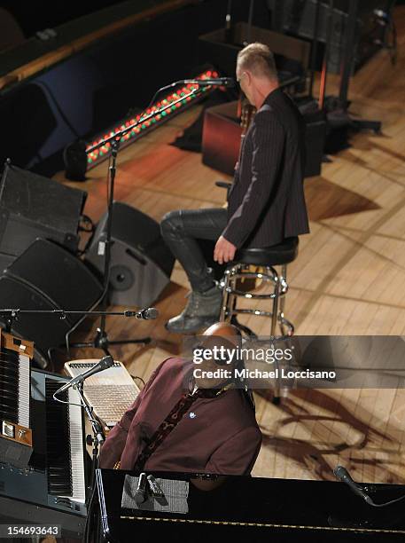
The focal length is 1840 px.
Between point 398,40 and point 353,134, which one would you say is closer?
point 353,134

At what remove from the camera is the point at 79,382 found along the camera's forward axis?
21.4 ft

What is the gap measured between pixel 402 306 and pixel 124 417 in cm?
477

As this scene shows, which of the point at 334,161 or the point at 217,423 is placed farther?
the point at 334,161

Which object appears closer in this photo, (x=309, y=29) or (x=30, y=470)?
(x=30, y=470)

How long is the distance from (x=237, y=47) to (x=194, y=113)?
93cm

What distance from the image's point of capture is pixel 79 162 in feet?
33.7

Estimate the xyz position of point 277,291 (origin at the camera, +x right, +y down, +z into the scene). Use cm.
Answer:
(40, 10, 970)

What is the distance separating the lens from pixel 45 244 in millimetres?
10531

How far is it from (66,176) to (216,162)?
1.36 meters

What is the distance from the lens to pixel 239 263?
380 inches

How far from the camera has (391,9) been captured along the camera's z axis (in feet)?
67.6

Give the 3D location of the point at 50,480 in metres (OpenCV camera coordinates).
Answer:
(-0.55, 0.75, 6.66)

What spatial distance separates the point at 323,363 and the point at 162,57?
25.8 ft

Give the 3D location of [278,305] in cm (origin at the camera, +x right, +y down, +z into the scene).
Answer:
(44, 20, 1057)

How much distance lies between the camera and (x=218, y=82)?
9297 millimetres

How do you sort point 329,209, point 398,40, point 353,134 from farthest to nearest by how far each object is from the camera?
point 398,40 → point 353,134 → point 329,209

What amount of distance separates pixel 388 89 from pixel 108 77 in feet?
13.8

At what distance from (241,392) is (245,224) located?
2.67 meters

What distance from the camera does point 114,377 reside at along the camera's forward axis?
8562 millimetres

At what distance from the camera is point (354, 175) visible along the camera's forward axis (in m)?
15.5

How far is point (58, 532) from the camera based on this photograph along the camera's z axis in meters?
6.43

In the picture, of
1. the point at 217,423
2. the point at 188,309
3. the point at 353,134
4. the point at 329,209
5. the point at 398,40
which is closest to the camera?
the point at 217,423
